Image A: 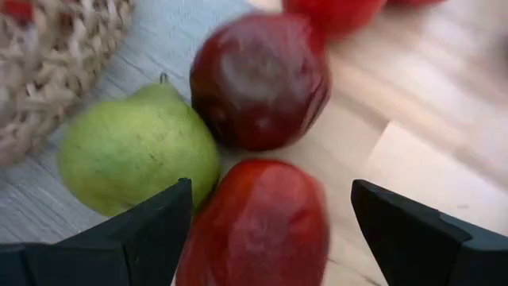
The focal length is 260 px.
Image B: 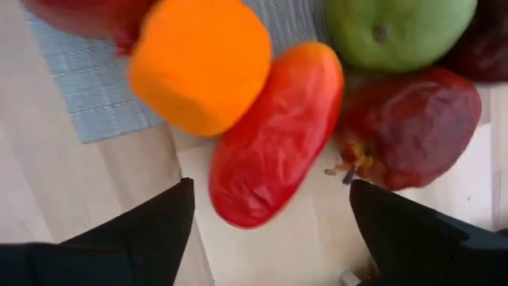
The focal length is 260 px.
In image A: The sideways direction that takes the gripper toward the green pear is left.
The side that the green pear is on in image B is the right.
